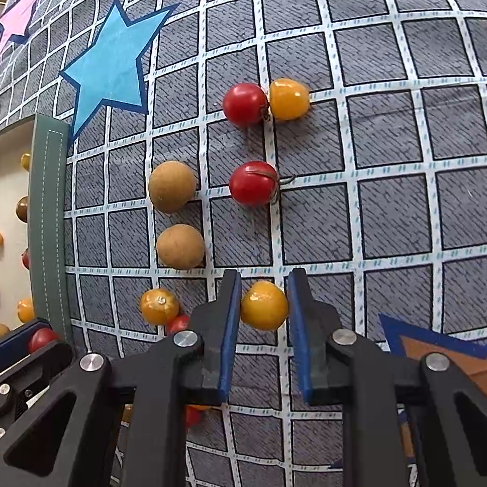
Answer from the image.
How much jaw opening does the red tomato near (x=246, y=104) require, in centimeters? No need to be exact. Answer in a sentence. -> To grasp the red tomato near (x=246, y=104), the gripper must open about 2 centimeters.
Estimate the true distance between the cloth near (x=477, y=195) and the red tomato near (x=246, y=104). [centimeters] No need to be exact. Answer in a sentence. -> A string stretched from the cloth near (x=477, y=195) to the red tomato near (x=246, y=104) would measure 12 centimeters.
